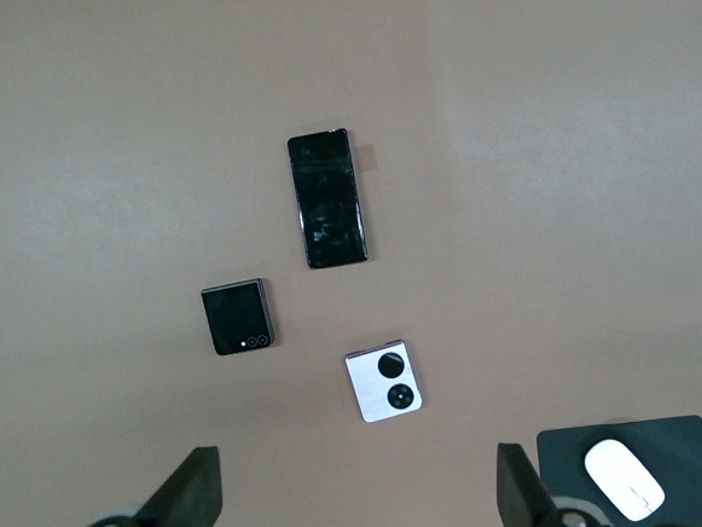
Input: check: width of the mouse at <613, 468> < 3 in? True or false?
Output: true
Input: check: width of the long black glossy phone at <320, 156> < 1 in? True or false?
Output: false
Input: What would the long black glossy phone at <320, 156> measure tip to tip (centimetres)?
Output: My estimate is 15.8 cm.
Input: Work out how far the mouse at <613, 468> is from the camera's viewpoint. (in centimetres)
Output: Looks like 56.5 cm.
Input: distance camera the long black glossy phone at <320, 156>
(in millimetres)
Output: Roughly 553 mm.
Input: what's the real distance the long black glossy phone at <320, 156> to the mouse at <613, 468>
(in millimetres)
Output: Approximately 515 mm.
